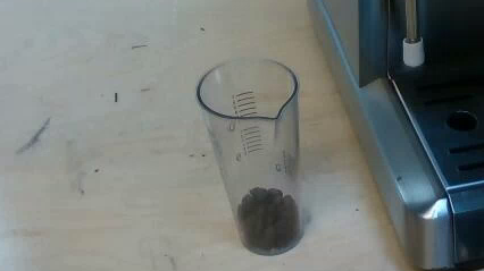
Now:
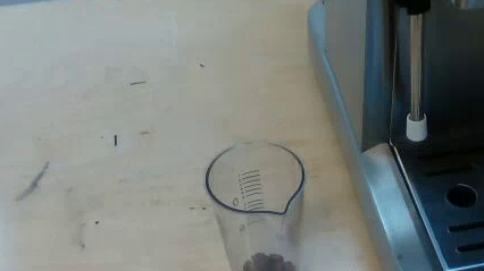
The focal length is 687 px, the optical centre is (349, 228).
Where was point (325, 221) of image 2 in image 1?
[326, 164]
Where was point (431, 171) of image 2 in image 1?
[430, 100]
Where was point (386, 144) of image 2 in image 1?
[385, 78]
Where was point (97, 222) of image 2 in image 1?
[96, 171]
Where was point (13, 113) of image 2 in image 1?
[15, 77]
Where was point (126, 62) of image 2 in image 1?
[128, 29]
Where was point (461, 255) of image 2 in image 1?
[462, 174]
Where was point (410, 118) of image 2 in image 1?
[406, 41]
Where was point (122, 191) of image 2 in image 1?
[122, 142]
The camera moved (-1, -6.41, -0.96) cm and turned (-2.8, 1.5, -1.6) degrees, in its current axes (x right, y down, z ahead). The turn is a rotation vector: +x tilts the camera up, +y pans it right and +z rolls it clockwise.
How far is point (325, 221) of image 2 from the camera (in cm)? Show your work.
In image 1: (326, 164)
Lens distortion: small
Corrected for the turn = (326, 164) rotated by (2.8, -1.5, 1.6) degrees = (310, 129)
Parallax in y = 129 - 221 = -92 px
Pixels from centre = 129 - 228 = -99 px
Depth = (focal length · move down - pixels from centre · move ahead) / parallax = (687 · (-6.41) - (-99) · (-0.96)) / (-92) = (-4403.67 - 95.04) / (-92) = -4498.71 / (-92) = 48.9 cm
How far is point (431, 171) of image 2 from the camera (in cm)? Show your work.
In image 1: (430, 100)
Lens distortion: small
Corrected for the turn = (430, 100) rotated by (2.8, -1.5, 1.6) degrees = (417, 67)
Parallax in y = 67 - 171 = -104 px
Pixels from centre = 67 - 228 = -161 px
Depth = (focal length · move down - pixels from centre · move ahead) / parallax = (687 · (-6.41) - (-161) · (-0.96)) / (-104) = (-4403.67 - 154.56) / (-104) = -4558.23 / (-104) = 43.8 cm
